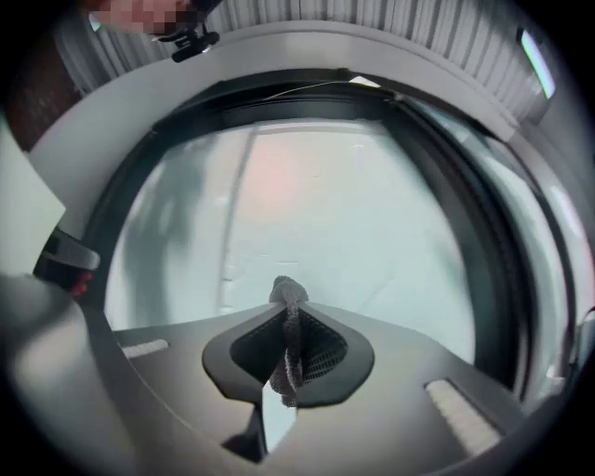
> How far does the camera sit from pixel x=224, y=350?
4.6 cm
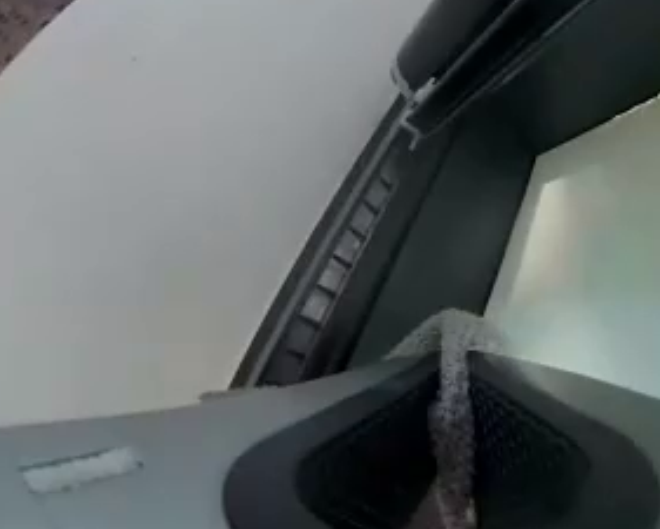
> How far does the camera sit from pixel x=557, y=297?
13.4 cm
